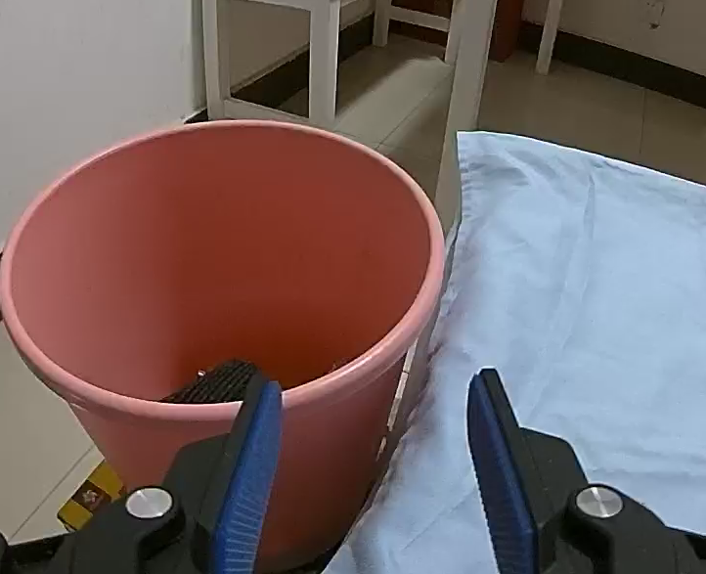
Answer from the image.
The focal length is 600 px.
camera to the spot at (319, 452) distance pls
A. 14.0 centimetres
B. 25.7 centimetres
B. 25.7 centimetres
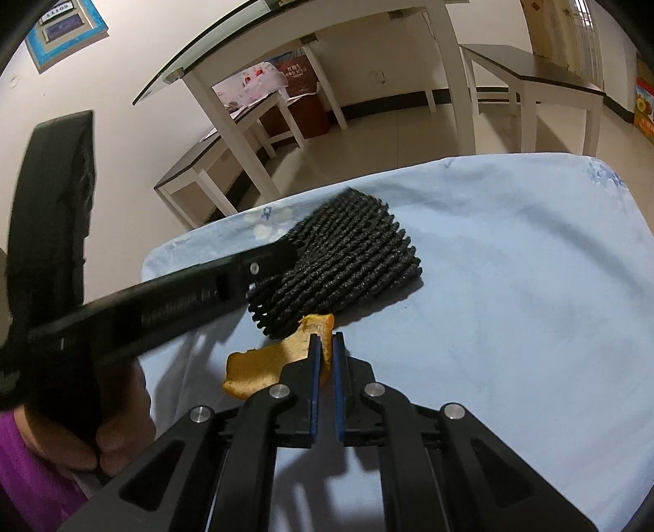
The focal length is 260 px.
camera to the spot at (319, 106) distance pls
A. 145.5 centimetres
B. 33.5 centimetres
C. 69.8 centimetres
A. 145.5 centimetres
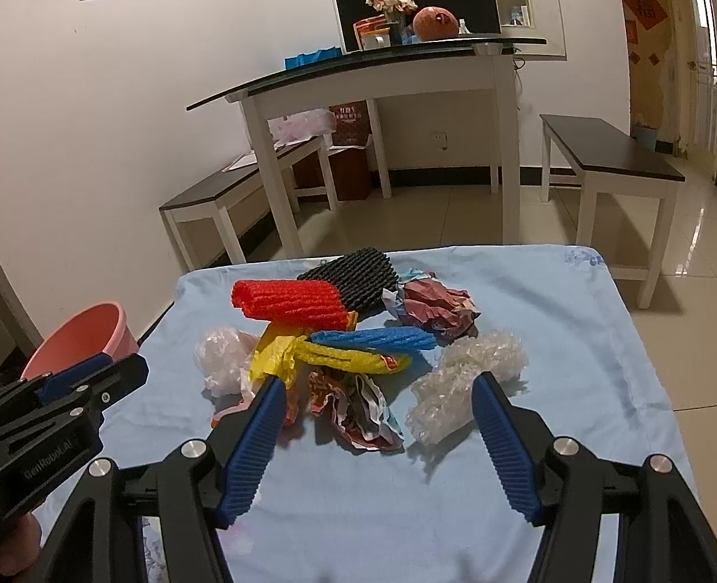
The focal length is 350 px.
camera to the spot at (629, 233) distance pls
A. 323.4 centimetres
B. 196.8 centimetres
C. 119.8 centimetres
C. 119.8 centimetres
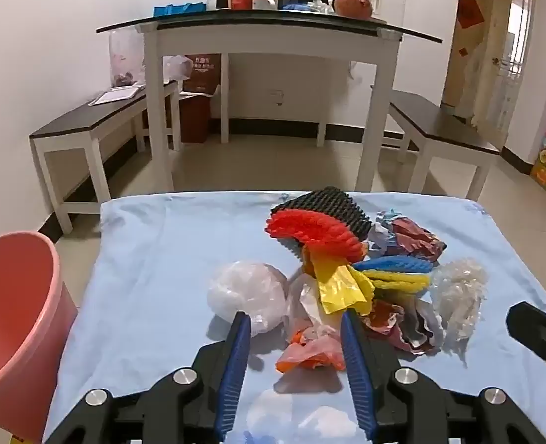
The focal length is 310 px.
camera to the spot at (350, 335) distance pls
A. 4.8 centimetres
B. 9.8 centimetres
B. 9.8 centimetres
